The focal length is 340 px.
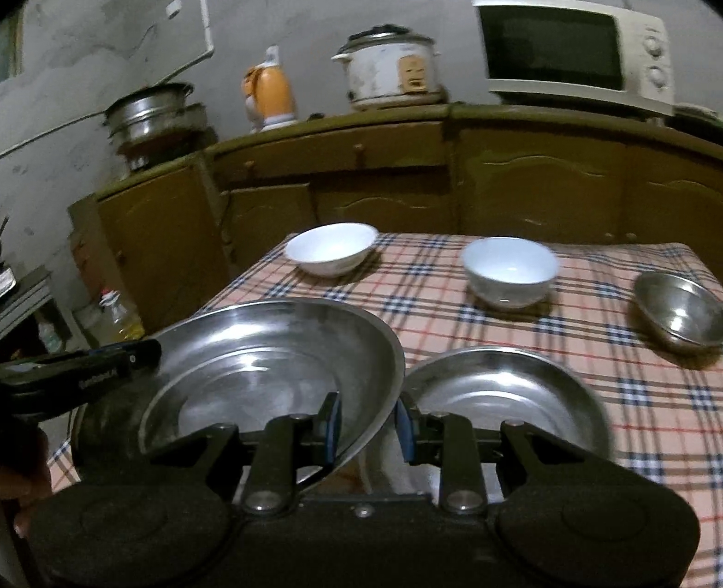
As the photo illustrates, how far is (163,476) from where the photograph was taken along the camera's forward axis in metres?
0.054

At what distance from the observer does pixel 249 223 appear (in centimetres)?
99.8

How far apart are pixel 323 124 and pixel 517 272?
573mm

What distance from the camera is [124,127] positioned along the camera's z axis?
82.8 centimetres

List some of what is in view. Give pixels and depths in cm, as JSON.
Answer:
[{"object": "checked tablecloth", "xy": [645, 425], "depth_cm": 21.6}]

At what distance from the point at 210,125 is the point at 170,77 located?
44.3 cm

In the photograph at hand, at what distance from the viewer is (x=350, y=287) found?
19.74 inches

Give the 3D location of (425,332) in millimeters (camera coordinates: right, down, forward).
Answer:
(73, 44, 389)

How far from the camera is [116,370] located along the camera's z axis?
0.477ft

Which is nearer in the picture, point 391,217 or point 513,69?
point 513,69

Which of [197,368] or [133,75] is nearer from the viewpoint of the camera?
[197,368]

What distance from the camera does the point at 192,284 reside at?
1.094 m

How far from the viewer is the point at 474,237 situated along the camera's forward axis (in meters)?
0.601

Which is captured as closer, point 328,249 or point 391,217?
point 328,249

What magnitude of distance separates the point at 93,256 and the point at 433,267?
1417 millimetres

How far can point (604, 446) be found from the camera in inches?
7.60

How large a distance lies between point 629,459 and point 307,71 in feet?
4.701

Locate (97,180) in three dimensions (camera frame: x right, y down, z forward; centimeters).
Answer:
(-151.6, -68.7, 147.0)
